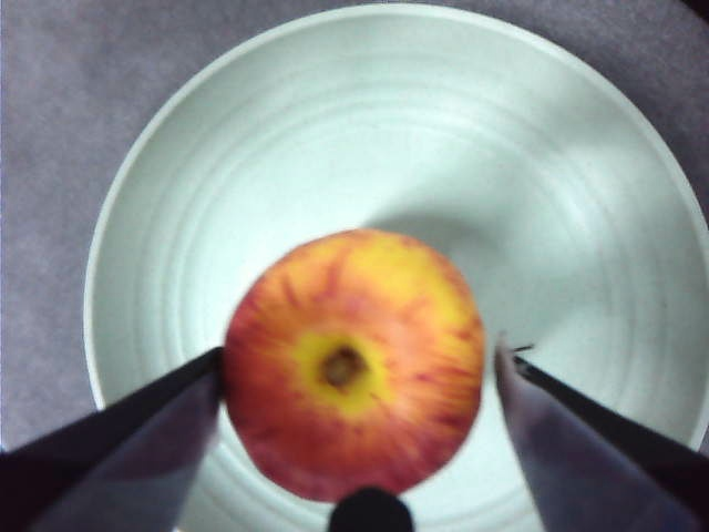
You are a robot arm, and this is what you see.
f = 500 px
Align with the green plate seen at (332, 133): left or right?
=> left
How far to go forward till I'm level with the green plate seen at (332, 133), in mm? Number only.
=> 68
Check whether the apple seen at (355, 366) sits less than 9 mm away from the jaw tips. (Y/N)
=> N
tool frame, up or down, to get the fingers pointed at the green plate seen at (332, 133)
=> up
